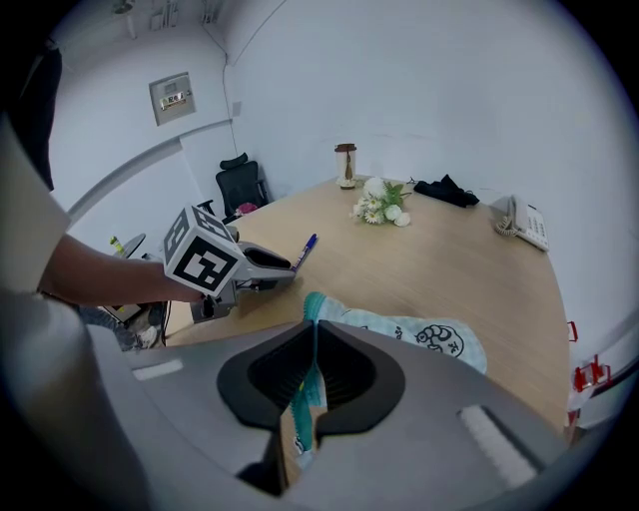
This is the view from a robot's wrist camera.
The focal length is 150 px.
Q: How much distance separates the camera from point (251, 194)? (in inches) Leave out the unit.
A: 64.1
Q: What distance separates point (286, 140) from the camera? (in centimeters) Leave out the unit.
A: 108.0
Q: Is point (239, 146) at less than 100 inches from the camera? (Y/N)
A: Y
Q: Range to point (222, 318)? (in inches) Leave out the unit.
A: 9.2
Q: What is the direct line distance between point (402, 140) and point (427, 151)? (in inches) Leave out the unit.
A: 4.9
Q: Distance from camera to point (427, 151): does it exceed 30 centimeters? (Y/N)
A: Y
